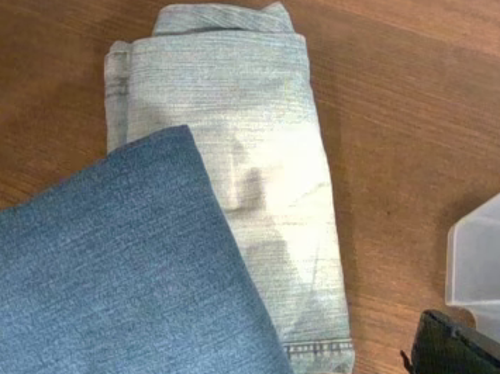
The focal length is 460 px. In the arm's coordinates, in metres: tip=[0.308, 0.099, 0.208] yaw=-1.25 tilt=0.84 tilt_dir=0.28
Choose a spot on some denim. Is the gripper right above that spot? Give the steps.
Denim: at (96, 286)
Going straight down, the gripper lands at: (178, 352)
Error right in the image ≈ -0.042 m
Error up in the image ≈ 0.031 m
Image right, in the arm's axes = (cos(yaw), sin(yaw)) = (cos(-1.25), sin(-1.25)) = (0.315, -0.949)
Image up, in the arm's axes = (-sin(yaw), cos(yaw)) = (0.949, 0.315)
Move = error right × image right + error up × image up = -0.042 × (0.315, -0.949) + 0.031 × (0.949, 0.315) = (0.016, 0.050) m
New position = tip + move = (0.308, 0.099) + (0.016, 0.050) = (0.324, 0.149) m
Length of the move = √(0.016² + 0.050²) = 0.052 m
Lined up (within 0.02 m)? 0.052 ≥ 0.02, so no
